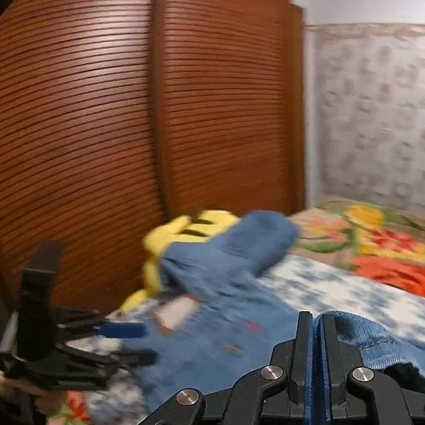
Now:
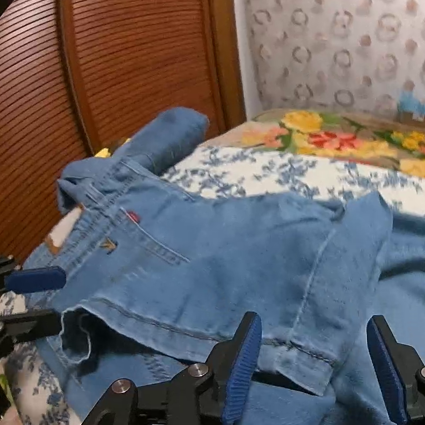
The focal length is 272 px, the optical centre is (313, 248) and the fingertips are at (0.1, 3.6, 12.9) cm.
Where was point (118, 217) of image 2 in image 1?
[239, 323]
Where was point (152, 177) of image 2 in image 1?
[264, 290]
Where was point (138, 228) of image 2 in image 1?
[259, 338]
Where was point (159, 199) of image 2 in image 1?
[273, 314]
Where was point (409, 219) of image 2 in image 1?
out of view
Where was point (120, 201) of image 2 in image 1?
[237, 307]
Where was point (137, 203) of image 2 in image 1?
[254, 313]
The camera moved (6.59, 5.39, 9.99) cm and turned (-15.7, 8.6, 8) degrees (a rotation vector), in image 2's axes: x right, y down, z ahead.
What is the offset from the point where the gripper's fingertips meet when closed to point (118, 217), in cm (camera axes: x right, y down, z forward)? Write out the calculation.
Match in image 1: (239, 323)
Lens distortion: too large to triangulate
Estimated depth ≈ 22.5 cm
Right of the camera ≈ -20.0 cm
Down from the camera ≈ -3.2 cm
From the fingertips = (right, down, depth) - fingertips = (-20.0, -3.2, 22.5) - (0.1, 3.6, 12.9) = (-20.1, -6.8, 9.6) cm
Between the fingers? no
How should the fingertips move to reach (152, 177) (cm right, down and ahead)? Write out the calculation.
Match in image 1: (264, 290)
Lens distortion: too large to triangulate
Estimated depth ≈ 26.6 cm
Right of the camera ≈ -18.6 cm
Down from the camera ≈ -8.1 cm
From the fingertips = (right, down, depth) - fingertips = (-18.6, -8.1, 26.6) - (0.1, 3.6, 12.9) = (-18.7, -11.7, 13.7) cm
Between the fingers? no
